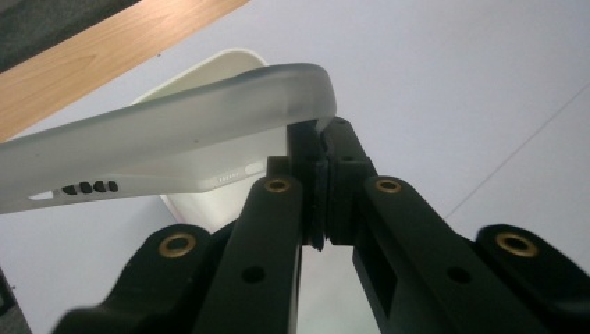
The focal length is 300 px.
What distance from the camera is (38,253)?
238 mm

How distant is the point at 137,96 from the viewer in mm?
288

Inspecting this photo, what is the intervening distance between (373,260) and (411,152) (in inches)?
8.62

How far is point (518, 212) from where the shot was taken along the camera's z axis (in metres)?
0.259

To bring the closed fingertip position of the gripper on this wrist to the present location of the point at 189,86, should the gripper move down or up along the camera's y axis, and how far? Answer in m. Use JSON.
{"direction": "up", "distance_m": 0.047}

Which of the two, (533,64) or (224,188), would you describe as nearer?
(224,188)

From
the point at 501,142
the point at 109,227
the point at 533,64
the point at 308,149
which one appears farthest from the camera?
the point at 533,64

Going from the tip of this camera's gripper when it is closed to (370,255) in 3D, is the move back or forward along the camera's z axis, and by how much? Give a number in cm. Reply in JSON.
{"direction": "back", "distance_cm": 2.8}

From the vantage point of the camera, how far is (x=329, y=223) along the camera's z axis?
9.2 centimetres

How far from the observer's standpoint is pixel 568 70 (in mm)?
308

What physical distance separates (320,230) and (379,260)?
2.3 centimetres

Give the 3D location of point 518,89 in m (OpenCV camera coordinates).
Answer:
(0.223, -0.078, 0.300)

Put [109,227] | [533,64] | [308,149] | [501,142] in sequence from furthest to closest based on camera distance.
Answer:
[533,64] > [501,142] > [109,227] > [308,149]

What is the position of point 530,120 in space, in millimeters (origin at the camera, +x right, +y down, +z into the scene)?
(227, -45, 288)

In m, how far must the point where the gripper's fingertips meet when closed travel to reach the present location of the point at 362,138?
0.182

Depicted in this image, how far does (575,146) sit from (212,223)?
0.338 m

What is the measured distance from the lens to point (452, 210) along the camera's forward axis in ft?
0.848

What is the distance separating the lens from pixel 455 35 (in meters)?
0.320

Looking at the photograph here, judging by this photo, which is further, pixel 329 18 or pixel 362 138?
pixel 329 18

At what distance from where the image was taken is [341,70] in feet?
0.995

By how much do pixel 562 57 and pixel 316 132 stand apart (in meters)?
0.355

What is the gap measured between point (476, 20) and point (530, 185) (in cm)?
18.8

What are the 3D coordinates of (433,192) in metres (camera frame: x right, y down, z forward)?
(0.121, 0.022, 0.263)

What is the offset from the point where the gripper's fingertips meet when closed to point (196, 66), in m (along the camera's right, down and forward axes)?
(-0.066, -0.059, 0.080)

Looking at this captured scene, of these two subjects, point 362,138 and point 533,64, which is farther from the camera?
point 533,64

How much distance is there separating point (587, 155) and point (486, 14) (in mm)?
176

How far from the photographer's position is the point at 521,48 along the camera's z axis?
0.316m
